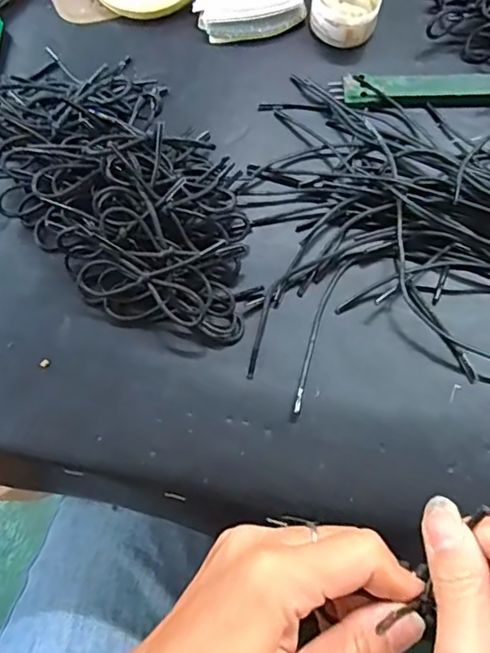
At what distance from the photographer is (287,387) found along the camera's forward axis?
30.0 cm

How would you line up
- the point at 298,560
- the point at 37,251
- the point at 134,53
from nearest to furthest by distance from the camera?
1. the point at 298,560
2. the point at 37,251
3. the point at 134,53

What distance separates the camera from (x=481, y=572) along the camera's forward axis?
0.21 m

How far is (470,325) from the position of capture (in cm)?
31.0

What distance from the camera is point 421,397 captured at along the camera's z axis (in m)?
0.30

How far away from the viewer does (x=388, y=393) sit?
299 millimetres

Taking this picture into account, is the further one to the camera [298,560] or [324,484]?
[324,484]

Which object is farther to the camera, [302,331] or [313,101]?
[313,101]

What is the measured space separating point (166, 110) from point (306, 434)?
216 millimetres

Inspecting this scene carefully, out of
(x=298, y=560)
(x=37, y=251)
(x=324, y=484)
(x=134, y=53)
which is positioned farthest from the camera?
(x=134, y=53)

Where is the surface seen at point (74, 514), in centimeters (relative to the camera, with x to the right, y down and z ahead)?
(-12.1, 13.3, 41.2)

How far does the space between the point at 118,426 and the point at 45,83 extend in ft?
0.72

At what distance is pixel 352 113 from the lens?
344 mm

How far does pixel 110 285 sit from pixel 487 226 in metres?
0.21

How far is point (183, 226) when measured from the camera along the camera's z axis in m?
0.30

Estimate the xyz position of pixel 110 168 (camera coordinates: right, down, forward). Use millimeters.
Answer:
(-71, -84, 293)

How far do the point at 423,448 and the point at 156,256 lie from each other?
166 millimetres

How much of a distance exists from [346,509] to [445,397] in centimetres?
7.7

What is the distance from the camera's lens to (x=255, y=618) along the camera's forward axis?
0.654ft

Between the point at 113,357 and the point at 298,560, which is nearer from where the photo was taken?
the point at 298,560

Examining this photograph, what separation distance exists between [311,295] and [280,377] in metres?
0.05

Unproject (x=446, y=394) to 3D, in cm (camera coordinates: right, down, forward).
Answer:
(10.5, 3.5, 29.8)

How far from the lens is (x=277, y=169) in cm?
33.6
